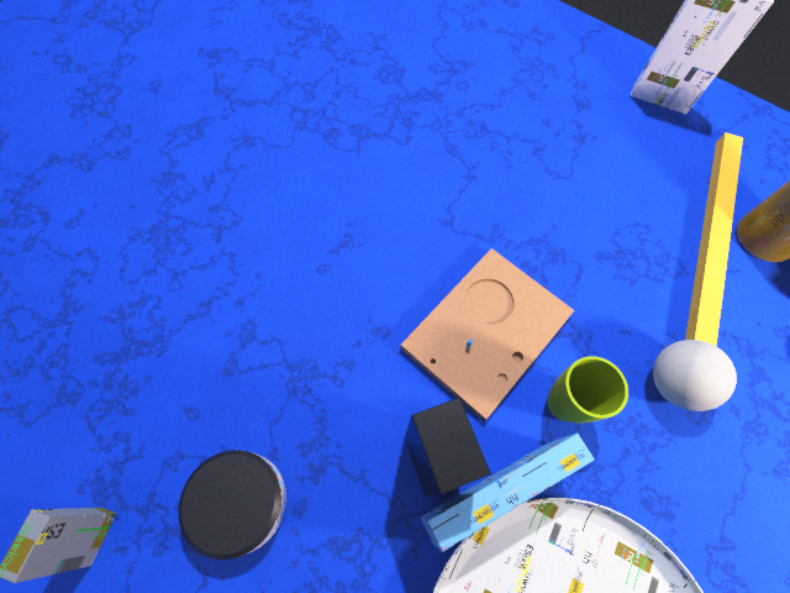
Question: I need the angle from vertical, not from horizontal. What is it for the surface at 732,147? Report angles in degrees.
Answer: 90

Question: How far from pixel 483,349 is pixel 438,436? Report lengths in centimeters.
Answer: 17

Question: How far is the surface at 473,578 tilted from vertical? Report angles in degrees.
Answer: 90

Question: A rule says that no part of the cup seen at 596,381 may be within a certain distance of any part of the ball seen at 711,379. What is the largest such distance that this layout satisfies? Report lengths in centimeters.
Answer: 6

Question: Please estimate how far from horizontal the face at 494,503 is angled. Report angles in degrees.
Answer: 0

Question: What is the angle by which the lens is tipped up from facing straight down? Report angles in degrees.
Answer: 23

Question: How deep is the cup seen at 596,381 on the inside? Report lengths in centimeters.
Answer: 7

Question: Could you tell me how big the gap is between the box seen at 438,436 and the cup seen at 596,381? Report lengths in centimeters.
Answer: 10

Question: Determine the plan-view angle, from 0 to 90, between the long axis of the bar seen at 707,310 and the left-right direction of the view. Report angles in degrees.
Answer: 68

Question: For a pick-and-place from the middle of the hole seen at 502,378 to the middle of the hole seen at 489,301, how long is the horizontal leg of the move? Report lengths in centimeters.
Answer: 8

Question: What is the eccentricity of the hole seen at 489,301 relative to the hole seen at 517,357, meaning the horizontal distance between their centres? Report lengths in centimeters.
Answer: 7

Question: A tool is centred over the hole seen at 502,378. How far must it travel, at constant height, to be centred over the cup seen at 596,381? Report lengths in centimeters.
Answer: 7

